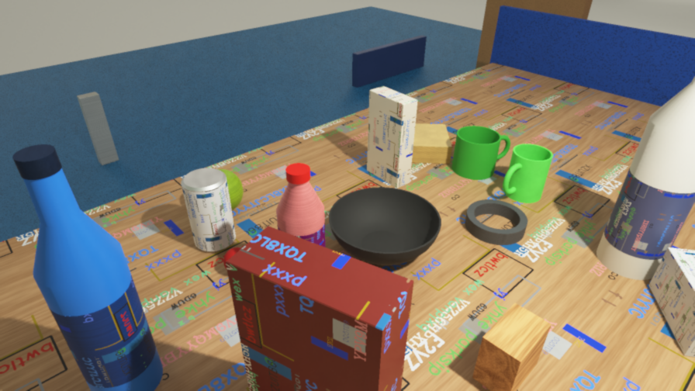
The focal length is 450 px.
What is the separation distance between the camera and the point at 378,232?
2.519ft

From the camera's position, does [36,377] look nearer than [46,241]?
No

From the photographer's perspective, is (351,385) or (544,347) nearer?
(351,385)

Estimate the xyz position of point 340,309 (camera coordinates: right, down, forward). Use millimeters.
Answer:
(-5, 83, 333)

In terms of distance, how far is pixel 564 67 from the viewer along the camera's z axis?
140.6 centimetres

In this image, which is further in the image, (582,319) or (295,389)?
(582,319)

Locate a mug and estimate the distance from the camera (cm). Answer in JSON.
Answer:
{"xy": [527, 173], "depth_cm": 82.0}

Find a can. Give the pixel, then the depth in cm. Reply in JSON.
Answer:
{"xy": [209, 209], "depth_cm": 67.9}

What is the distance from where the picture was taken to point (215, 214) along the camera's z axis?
689 mm

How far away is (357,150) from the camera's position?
1.02 m

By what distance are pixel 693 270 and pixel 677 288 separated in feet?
0.10

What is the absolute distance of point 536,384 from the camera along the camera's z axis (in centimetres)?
53.4

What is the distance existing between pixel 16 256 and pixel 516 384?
749mm

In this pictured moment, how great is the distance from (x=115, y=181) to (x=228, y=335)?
2.20 m

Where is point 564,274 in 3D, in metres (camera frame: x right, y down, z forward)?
(0.330, 0.120, 0.691)

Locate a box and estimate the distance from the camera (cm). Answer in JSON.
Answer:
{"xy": [391, 135], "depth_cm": 84.9}

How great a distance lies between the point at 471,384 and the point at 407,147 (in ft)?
1.47

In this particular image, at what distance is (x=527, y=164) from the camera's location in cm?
81.2

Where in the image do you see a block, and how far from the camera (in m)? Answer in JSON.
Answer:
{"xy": [510, 350], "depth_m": 0.487}

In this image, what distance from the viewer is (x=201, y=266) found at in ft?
2.30

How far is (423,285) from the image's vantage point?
0.67 meters
